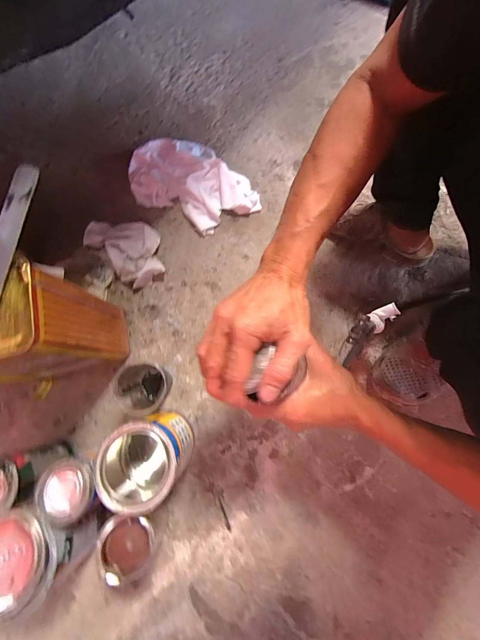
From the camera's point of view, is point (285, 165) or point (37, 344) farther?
point (285, 165)

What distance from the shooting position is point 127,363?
21.59 inches

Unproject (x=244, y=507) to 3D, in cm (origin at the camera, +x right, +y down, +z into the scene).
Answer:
(1.1, 30.7, 51.1)

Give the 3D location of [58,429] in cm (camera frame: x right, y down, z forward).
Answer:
(-31.3, 18.3, 53.3)

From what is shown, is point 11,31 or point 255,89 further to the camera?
point 255,89

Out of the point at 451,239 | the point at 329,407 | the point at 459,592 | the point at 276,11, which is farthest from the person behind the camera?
the point at 276,11

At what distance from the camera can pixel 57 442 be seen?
52.3cm

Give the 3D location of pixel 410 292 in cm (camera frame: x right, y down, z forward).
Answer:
(35.5, -6.3, 57.0)

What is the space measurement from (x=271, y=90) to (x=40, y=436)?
0.883 metres

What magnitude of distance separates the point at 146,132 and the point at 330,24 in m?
0.581

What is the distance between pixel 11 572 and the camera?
0.372 meters

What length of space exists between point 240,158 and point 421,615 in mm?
871

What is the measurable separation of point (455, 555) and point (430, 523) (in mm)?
48

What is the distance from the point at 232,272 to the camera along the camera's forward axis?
1.891 feet

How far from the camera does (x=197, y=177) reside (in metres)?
0.587

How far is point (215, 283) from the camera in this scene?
1.871ft

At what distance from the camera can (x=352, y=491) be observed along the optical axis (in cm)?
49.5

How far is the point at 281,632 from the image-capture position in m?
0.471

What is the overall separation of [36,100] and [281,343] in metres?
0.820

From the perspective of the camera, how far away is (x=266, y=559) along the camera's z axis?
491mm

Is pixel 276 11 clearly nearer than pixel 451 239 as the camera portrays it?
No

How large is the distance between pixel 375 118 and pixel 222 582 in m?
0.660

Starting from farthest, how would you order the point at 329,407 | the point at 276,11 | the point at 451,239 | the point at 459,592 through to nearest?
the point at 276,11
the point at 451,239
the point at 459,592
the point at 329,407
